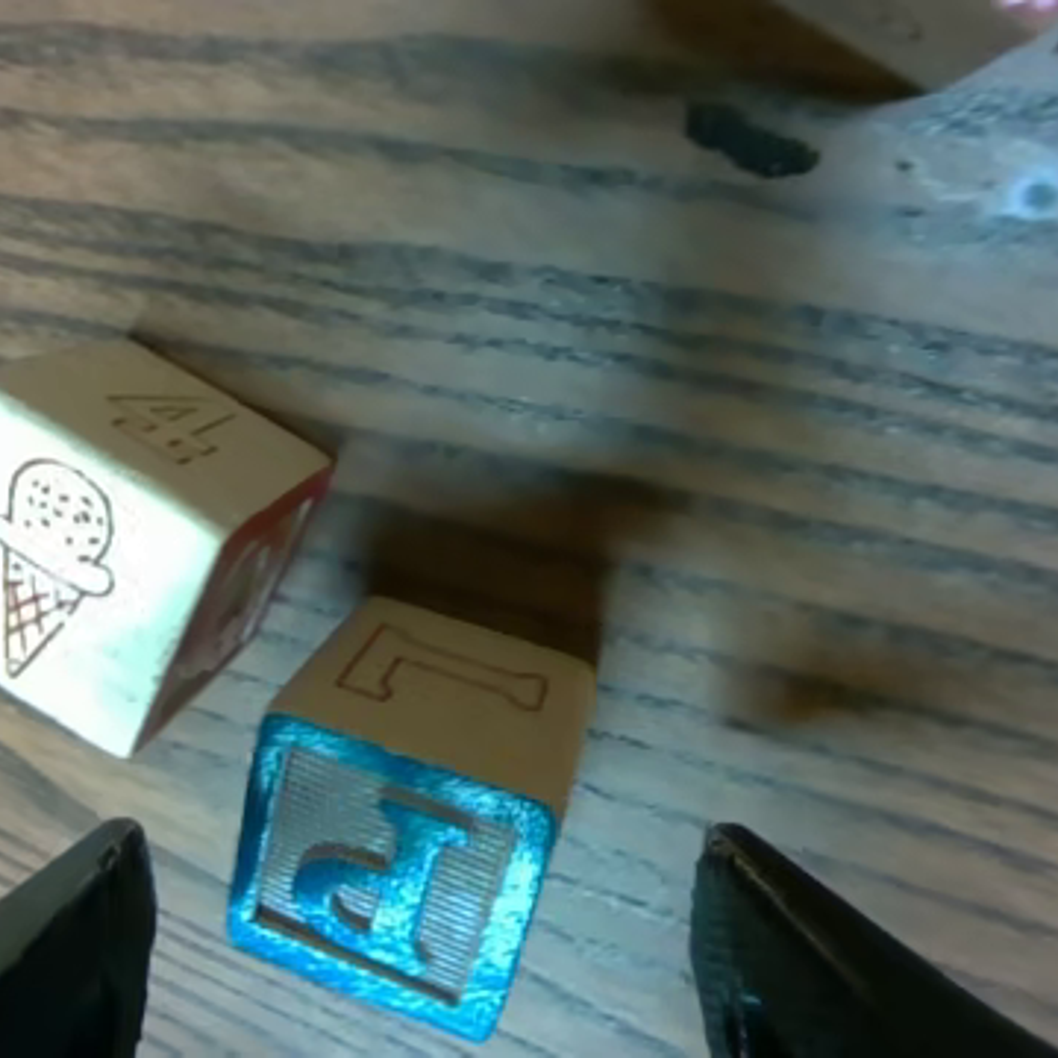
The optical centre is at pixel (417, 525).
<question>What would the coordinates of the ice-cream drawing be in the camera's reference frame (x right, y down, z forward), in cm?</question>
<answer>(-3.5, 0.1, 9.0)</answer>
